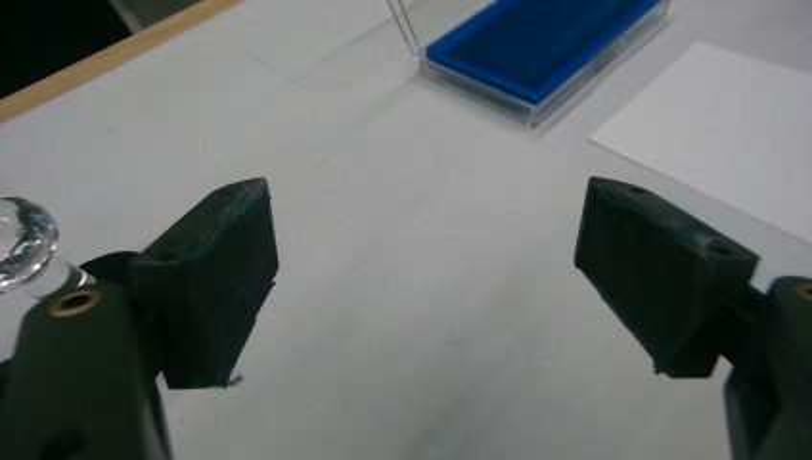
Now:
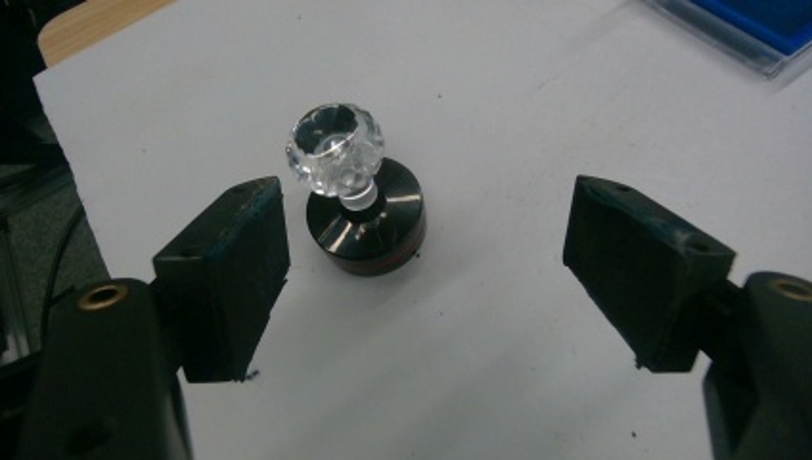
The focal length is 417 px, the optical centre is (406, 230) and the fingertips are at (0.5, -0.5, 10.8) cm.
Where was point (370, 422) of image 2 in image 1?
out of view
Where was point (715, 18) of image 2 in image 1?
[478, 82]
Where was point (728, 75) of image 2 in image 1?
[499, 130]
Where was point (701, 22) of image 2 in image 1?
[470, 87]
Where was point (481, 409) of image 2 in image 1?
out of view
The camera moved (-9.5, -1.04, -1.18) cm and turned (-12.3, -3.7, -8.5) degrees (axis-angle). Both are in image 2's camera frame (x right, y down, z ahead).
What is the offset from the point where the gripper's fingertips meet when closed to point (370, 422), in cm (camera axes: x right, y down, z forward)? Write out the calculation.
In image 1: out of view, so can't triangulate
Estimated depth ≈ 16.5 cm
Right of the camera = (x − centre x) × depth ÷ focal length = (370 − 406) × 16.5 ÷ 417 = -1.4 cm
Down from the camera = (y − centre y) × depth ÷ focal length = (422 − 230) × 16.5 ÷ 417 = 7.6 cm
From the fingertips = (right, down, depth) − fingertips = (-1.4, 7.6, 16.5) − (0.5, -0.5, 10.8) = (-1.9, 8.1, 5.7) cm
Between the fingers? no
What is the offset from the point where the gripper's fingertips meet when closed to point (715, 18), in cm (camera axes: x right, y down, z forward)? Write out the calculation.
In image 1: (478, 82)
Lens distortion: small
With the camera's turn undone = (478, 82) rotated by (12.3, 3.7, 8.5) degrees = (546, -15)
Shift in x = 546 − 715 = -169 px
Pixels from centre = 546 − 406 = 140 px
Depth = (focal length × move right − pixels from centre × move ahead) ÷ shift = (417 × (-9.5) − 140 × (-1.18)) ÷ (-169) = (-3961.5 − (-165.2)) ÷ (-169) = -3796.3 ÷ (-169) = 22.5 cm
Right of the camera ≈ 16.8 cm
Down from the camera ≈ -11.6 cm
From the fingertips = (right, down, depth) − fingertips = (16.8, -11.6, 22.5) − (0.5, -0.5, 10.8) = (16.3, -11.1, 11.7) cm
Between the fingers? no
